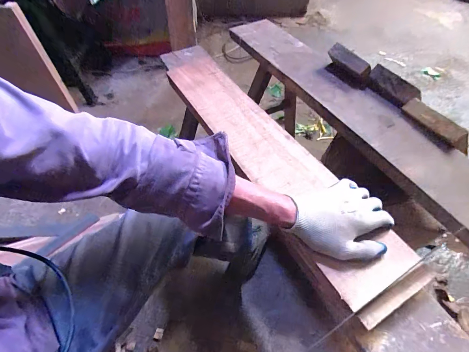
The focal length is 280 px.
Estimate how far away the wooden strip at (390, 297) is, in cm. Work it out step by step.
Opposite edges: (361, 323), (429, 268)
Physical size ≈ 11.5 cm
Apparent size = √((429 - 361)² + (323 - 268)²) = 87 px
Distance from the camera = focal length · physical size / apparent size = 280 · 11.5 / 87 = 37.0 cm
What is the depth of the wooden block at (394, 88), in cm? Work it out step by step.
Opposite edges: (372, 69), (420, 99)
Physical size ≈ 13.7 cm
Apparent size = √((420 - 372)² + (99 - 69)²) = 57 px
Distance from the camera = focal length · physical size / apparent size = 280 · 13.7 / 57 = 67.3 cm
